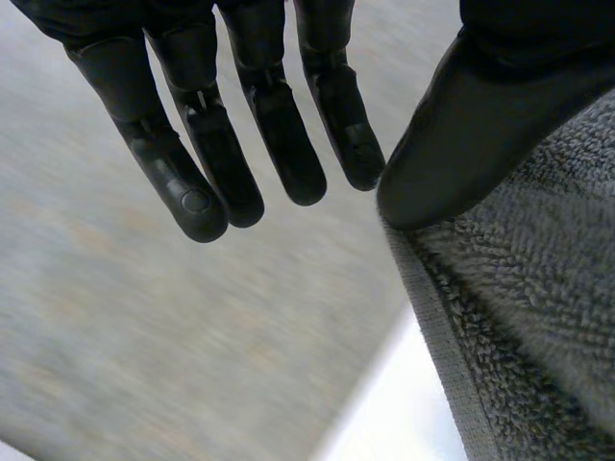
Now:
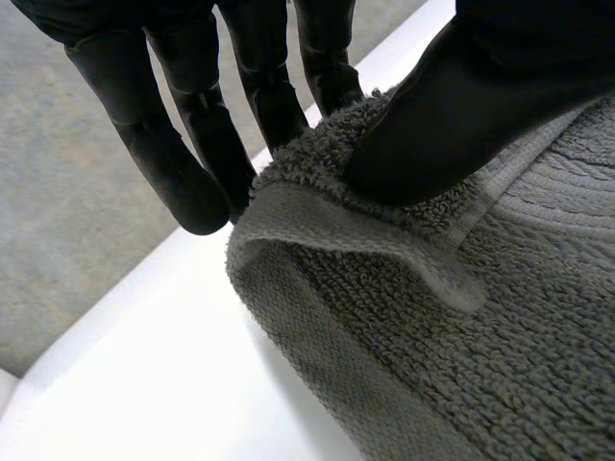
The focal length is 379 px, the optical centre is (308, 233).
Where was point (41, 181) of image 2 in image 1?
[243, 392]
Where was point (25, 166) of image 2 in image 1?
[230, 382]
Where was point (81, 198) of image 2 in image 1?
[274, 398]
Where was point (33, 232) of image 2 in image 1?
[243, 437]
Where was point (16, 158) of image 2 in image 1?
[223, 378]
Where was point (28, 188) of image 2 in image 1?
[234, 400]
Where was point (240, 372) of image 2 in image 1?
out of view
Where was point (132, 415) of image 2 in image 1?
out of view
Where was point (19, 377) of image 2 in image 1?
out of view
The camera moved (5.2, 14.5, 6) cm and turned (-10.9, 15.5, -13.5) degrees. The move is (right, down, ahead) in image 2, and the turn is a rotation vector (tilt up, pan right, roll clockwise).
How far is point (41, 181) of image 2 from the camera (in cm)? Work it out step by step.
Same point in image 1: (243, 392)
Lens distortion: small
With the camera's turn undone = (243, 392) rotated by (10.9, -15.5, 13.5) degrees = (108, 292)
Parallax in y = 292 - 181 = 111 px
Pixels from centre = 292 - 233 = 59 px
Depth = (focal length * move down - pixels from centre * move ahead) / parallax = (379 * 14.5 - 59 * 6) / 111 = (5495.5 - 354) / 111 = 5141.5 / 111 = 46.3 cm
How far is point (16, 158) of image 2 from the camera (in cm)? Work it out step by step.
Same point in image 1: (223, 378)
Lens distortion: small
With the camera's turn undone = (223, 378) rotated by (10.9, -15.5, 13.5) degrees = (87, 275)
Parallax in y = 275 - 158 = 117 px
Pixels from centre = 275 - 233 = 42 px
Depth = (focal length * move down - pixels from centre * move ahead) / parallax = (379 * 14.5 - 42 * 6) / 117 = (5495.5 - 252) / 117 = 5243.5 / 117 = 44.8 cm
